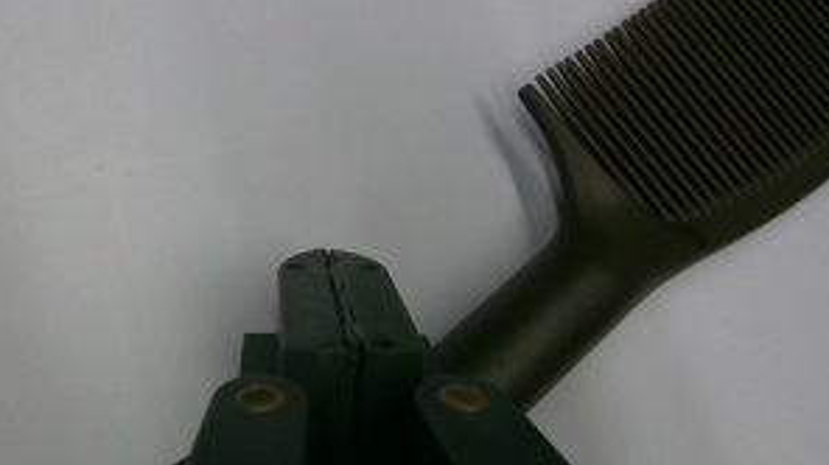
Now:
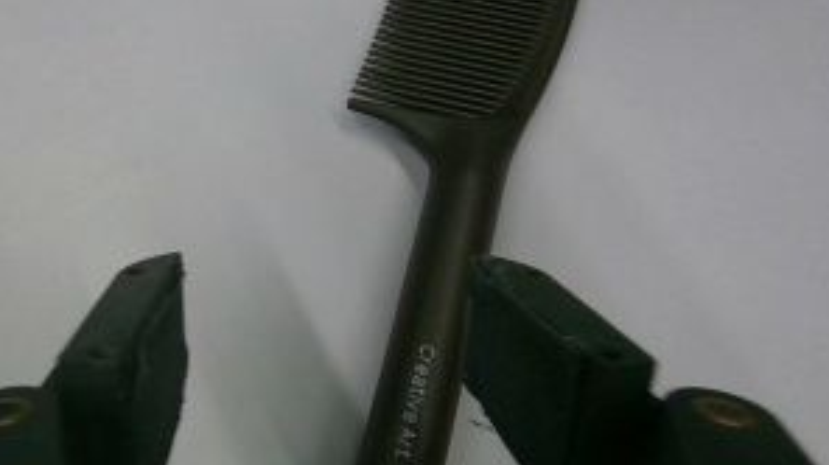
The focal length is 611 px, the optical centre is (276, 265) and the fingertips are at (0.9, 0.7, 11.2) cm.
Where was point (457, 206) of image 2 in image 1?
[557, 296]
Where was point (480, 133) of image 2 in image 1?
[640, 232]
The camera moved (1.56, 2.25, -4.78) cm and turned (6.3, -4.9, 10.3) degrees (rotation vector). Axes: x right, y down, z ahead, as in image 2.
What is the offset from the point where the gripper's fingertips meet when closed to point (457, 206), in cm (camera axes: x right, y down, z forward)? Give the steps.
Match in image 1: (557, 296)
Lens distortion: small
Without the rotation = (557, 296) rotated by (-6.3, 4.9, -10.3) degrees = (632, 308)
Parallax in x = 632 - 457 = 175 px
Pixels from centre = 632 - 276 = 356 px
Depth = (focal length * move right - pixels from centre * move ahead) / parallax = (611 * 1.56 - 356 * (-4.78)) / 175 = (953.16 - (-1701.68)) / 175 = 2654.84 / 175 = 15.2 cm
Right of the camera = (x - centre x) * depth / focal length = (457 - 276) * 15.2 / 611 = 4.5 cm
Down from the camera = (y - centre y) * depth / focal length = (206 - 265) * 15.2 / 611 = -1.5 cm
Offset = (right, down, depth) - fingertips = (4.5, -1.5, 15.2) - (0.9, 0.7, 11.2) = (3.6, -2.2, 4.0) cm
Between the fingers? no
